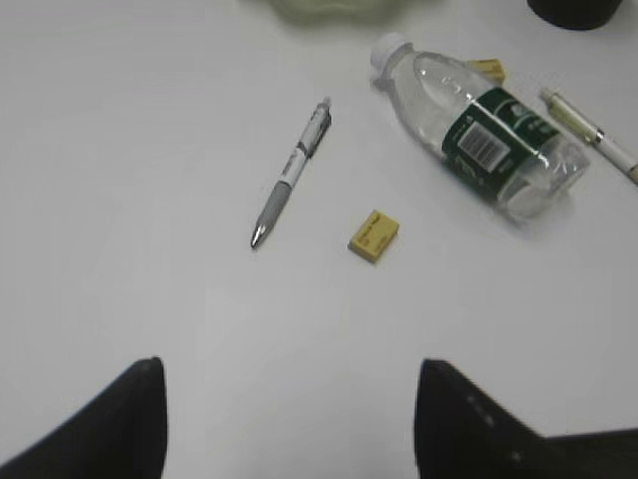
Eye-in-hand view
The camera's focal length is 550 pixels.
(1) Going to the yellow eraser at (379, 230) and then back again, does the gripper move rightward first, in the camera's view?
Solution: yes
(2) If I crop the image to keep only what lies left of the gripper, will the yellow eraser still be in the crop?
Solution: no
